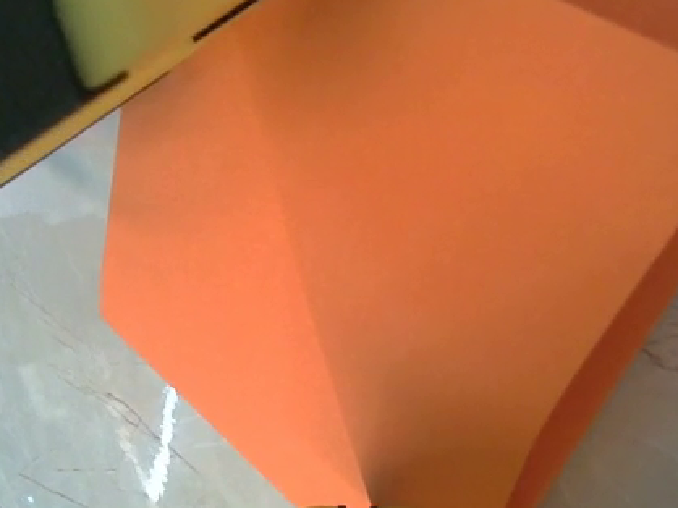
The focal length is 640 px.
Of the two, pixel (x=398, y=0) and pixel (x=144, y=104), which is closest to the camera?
Pixel (x=398, y=0).
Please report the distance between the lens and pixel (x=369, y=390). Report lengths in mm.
Approximately 95 mm.
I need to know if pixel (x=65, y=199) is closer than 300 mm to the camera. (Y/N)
Y.
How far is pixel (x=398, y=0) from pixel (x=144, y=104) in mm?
Approximately 56 mm.
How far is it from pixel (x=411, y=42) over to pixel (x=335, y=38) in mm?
Approximately 12 mm.
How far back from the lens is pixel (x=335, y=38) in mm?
Approximately 86 mm.
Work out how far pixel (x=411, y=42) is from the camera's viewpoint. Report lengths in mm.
Approximately 79 mm.
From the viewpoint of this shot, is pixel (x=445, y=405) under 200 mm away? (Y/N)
Y.
